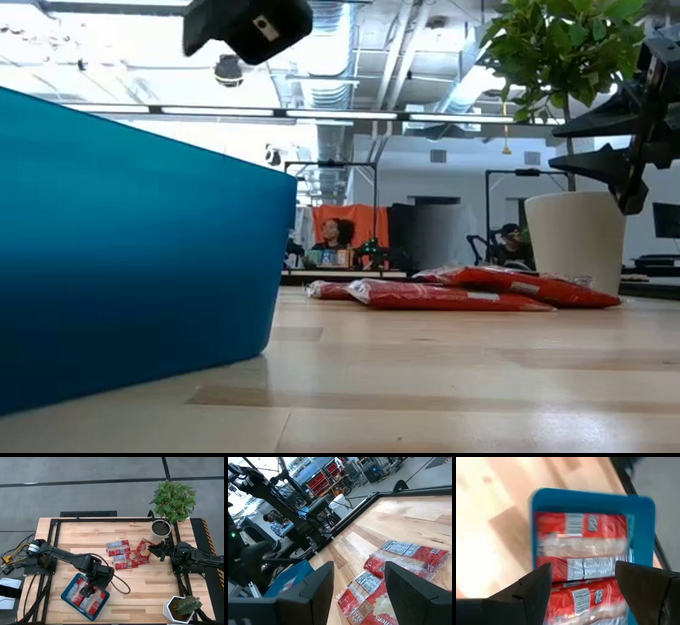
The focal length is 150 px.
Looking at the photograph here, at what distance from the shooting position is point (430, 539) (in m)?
0.349

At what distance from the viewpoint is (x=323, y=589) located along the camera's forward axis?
0.245 ft

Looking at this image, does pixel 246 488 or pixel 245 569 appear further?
pixel 246 488

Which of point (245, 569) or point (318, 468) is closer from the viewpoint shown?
point (245, 569)

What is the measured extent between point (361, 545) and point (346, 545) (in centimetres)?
10.3

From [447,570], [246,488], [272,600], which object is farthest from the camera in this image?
[246,488]

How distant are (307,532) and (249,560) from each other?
0.408 metres

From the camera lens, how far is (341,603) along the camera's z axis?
341 millimetres

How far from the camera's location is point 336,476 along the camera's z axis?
15.621 feet

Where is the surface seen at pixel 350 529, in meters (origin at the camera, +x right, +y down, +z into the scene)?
(0.052, -0.058, 0.770)

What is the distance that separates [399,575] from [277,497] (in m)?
0.673

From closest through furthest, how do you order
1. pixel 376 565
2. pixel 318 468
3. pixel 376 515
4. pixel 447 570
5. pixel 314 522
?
pixel 447 570 → pixel 376 565 → pixel 376 515 → pixel 314 522 → pixel 318 468

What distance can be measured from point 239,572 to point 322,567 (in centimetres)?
39.4

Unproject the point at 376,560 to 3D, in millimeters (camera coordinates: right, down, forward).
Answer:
(94, 51, 393)

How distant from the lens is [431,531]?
0.366 meters

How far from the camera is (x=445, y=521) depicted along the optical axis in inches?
14.24

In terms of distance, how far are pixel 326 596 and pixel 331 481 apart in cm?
503.1

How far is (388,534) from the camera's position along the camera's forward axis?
19.34 inches

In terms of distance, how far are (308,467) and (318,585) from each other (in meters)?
4.916

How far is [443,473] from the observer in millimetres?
2843

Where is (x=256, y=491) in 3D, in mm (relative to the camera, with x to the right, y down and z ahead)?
(-319, -188, 598)

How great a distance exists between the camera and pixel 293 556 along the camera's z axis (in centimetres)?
123.1

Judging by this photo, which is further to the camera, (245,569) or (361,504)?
(361,504)
